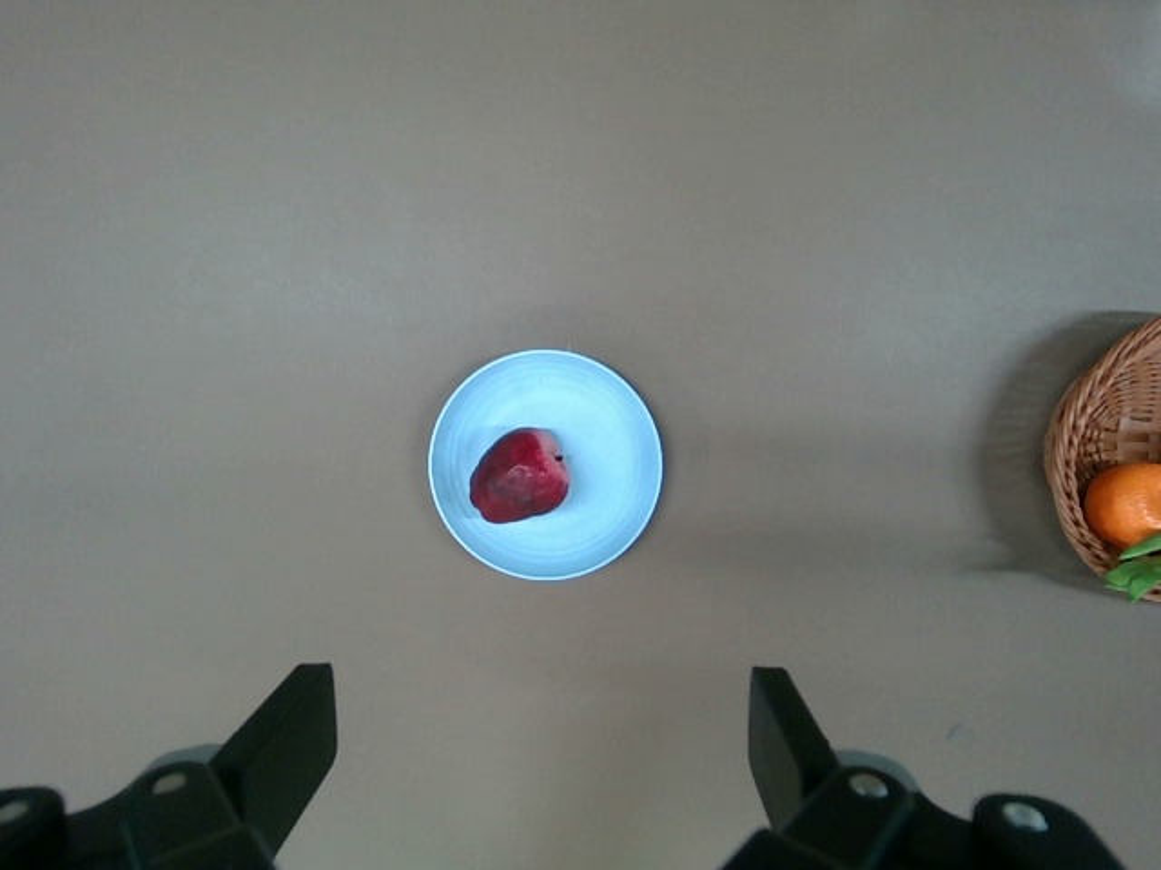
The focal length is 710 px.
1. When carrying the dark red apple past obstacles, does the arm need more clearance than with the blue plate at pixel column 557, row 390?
no
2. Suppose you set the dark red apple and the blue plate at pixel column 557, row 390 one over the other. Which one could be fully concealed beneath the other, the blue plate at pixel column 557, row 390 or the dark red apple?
the dark red apple
